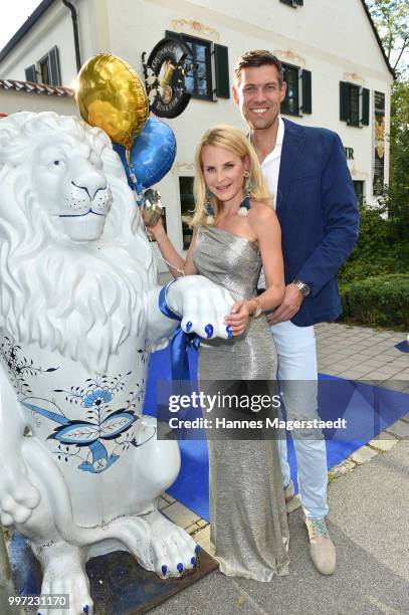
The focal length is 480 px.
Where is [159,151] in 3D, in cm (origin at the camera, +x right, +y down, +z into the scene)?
(-19, -66, 200)

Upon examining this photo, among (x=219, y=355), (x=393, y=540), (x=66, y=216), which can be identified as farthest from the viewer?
(x=393, y=540)

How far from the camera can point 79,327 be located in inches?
59.1

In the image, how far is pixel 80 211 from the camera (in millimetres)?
1450

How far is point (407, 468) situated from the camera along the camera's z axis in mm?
2643

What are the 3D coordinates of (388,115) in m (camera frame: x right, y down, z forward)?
(5.53, -5.79, 14.30)

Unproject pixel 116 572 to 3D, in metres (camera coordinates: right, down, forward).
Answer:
(-0.36, 1.08, 1.94)

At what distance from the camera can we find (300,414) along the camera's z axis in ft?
6.59

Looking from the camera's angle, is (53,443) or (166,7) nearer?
(53,443)

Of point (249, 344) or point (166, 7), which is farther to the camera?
point (166, 7)

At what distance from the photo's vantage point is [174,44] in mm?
6934

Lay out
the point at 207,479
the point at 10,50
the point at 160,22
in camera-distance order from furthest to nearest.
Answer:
1. the point at 10,50
2. the point at 160,22
3. the point at 207,479

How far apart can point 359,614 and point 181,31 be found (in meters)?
9.26

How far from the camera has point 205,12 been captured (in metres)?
8.97

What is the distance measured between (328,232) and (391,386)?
2313 millimetres

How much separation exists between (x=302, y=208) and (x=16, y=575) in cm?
192

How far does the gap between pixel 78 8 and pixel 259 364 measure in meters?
8.23

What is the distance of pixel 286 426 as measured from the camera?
2.16 m

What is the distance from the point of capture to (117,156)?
1.71 meters

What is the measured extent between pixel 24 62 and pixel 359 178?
906cm

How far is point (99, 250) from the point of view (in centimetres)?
158

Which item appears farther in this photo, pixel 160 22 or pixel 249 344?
pixel 160 22

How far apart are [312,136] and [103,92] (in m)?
0.86
